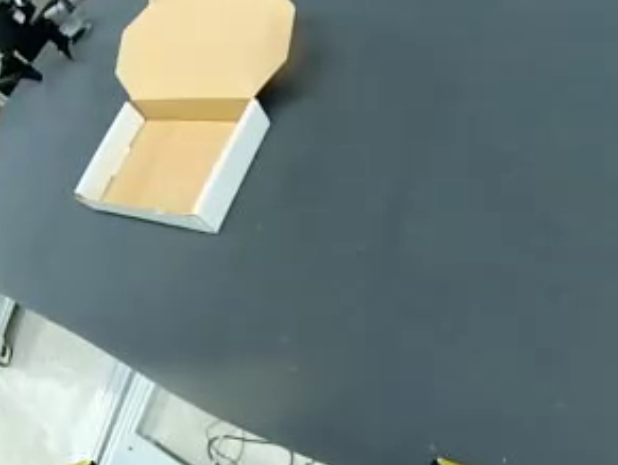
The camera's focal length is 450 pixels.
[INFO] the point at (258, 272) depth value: 39.8 centimetres
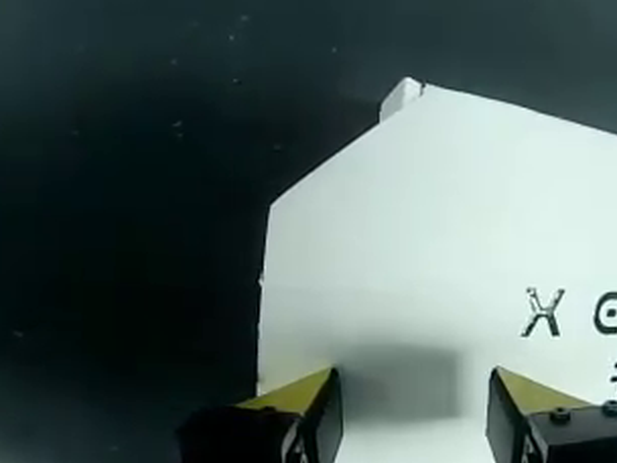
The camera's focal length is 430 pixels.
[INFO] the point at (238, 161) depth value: 15.4 centimetres
